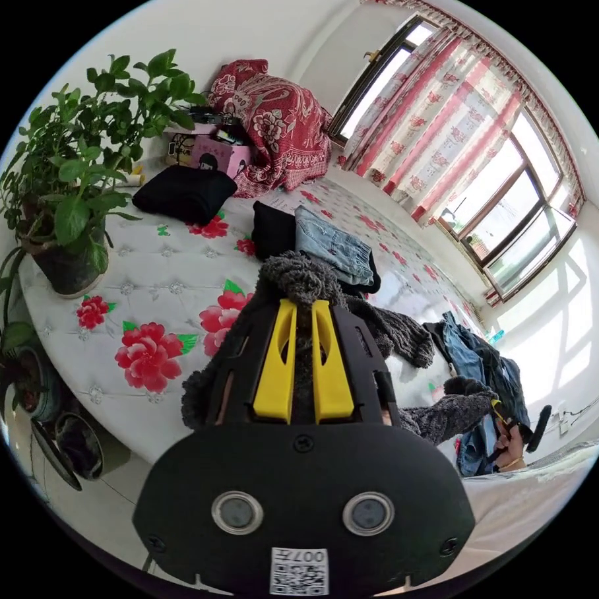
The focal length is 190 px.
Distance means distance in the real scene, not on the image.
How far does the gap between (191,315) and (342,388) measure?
35.0 centimetres

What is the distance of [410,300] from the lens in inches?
32.70

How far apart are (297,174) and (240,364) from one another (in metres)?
1.22

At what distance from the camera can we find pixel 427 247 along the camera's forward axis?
1620mm

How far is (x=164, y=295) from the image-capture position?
0.32m

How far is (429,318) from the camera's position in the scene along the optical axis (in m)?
0.83

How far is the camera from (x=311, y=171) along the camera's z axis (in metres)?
1.21

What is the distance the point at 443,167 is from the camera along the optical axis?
102.2 centimetres

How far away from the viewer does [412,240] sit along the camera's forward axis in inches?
63.25

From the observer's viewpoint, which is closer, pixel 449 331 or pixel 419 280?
pixel 449 331

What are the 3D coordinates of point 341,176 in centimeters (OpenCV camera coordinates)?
(36.5, -109.7, 141.4)

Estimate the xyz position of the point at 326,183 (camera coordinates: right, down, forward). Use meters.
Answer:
(0.233, -1.017, 1.434)

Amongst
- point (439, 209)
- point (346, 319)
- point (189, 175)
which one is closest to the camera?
point (346, 319)

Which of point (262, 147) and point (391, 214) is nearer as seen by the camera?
point (262, 147)

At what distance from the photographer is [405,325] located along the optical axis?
586 millimetres

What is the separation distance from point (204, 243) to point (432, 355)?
2.663 ft

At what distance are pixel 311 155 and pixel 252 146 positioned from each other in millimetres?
601

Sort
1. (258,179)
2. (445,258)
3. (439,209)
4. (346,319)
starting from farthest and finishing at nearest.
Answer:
(445,258) > (439,209) > (258,179) > (346,319)

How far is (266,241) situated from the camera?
0.47 metres

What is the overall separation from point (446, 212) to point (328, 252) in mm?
1981

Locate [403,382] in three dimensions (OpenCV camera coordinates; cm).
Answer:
(31.4, 25.5, 47.7)

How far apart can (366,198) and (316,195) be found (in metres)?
0.66

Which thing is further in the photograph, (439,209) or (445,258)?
(445,258)
